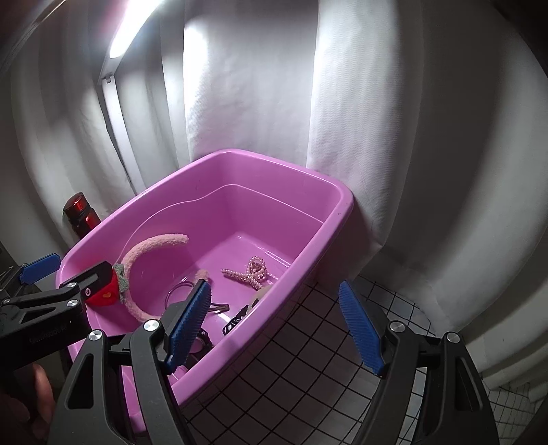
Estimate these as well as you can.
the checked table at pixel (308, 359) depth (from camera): 0.275 m
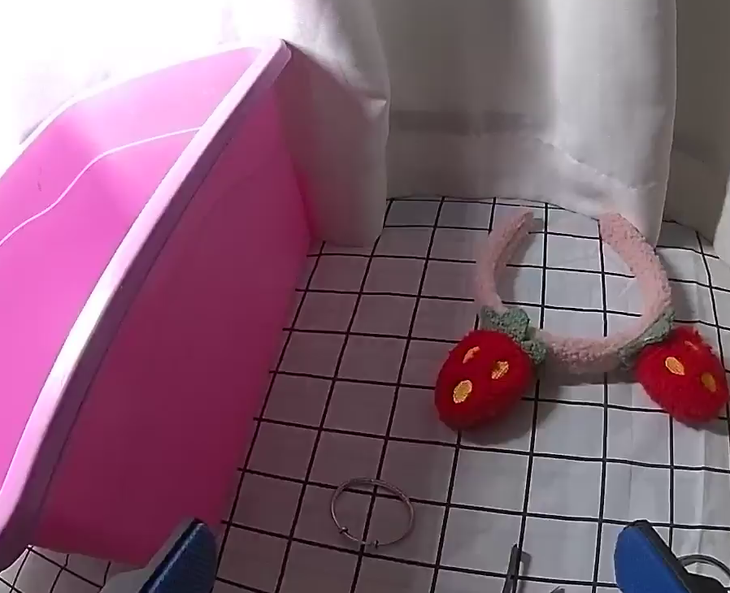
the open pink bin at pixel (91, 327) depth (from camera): 0.170 m
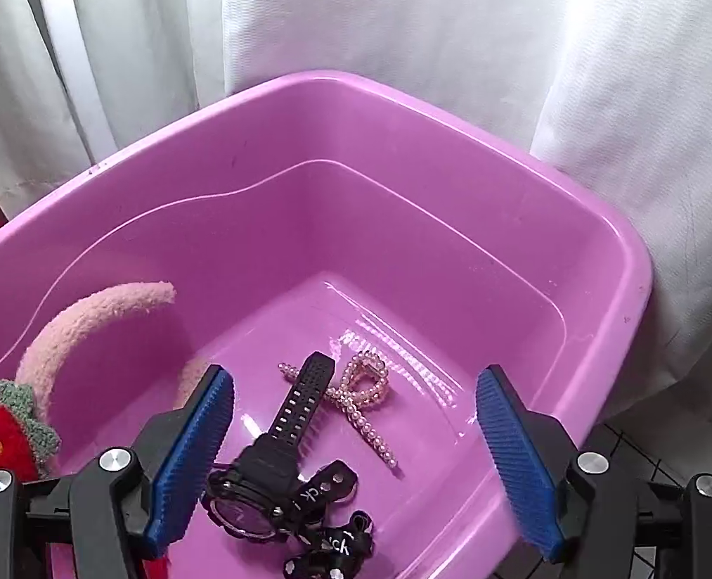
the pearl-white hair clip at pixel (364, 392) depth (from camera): 0.296 m
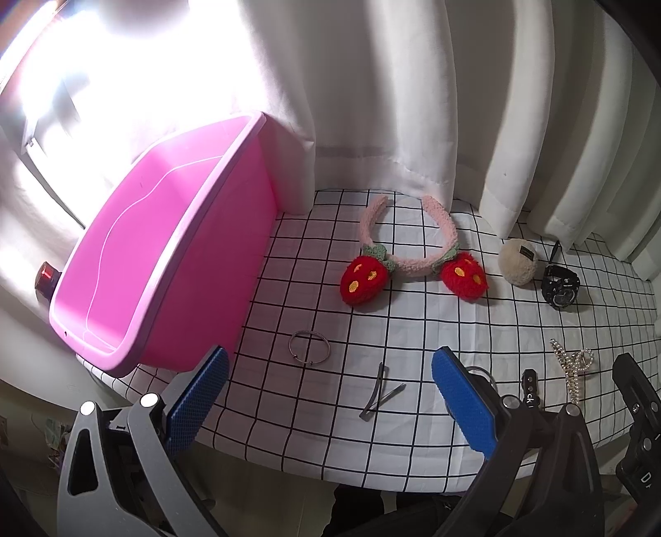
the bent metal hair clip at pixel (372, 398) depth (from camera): 0.267 m
